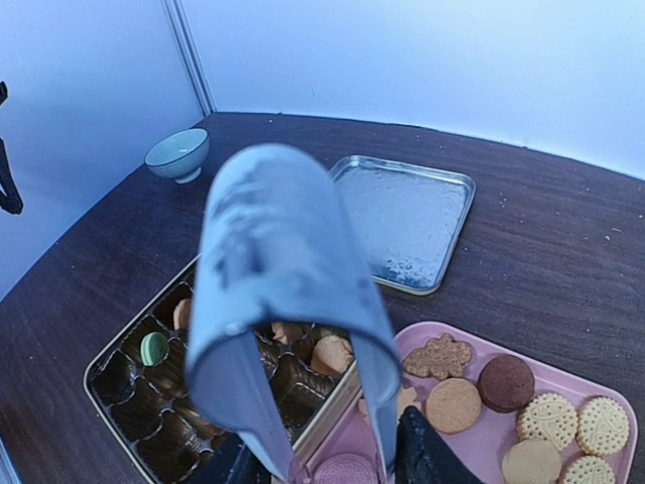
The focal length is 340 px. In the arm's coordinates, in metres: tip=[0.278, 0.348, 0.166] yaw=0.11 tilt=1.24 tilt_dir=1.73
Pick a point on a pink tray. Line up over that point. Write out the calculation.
Pink tray: at (350, 436)
Spot straight below the gripper: (370, 480)
Error right in the image ~ -0.012 m
Error up in the image ~ 0.035 m
Image right, in the arm's axes = (cos(yaw), sin(yaw)) = (cos(0.11), sin(0.11)) = (0.994, 0.110)
Image up, in the arm's axes = (-sin(yaw), cos(yaw)) = (-0.110, 0.994)
Move = error right * image right + error up * image up = -0.012 * (0.994, 0.110) + 0.035 * (-0.110, 0.994) = (-0.016, 0.033) m
Target = tip + move = (0.278, 0.348) + (-0.016, 0.033) = (0.262, 0.381) m
Distance to move = sqrt((-0.016)**2 + 0.033**2) = 0.037 m
Lined up before the move (within 0.02 m)? 0.037 >= 0.02, so no
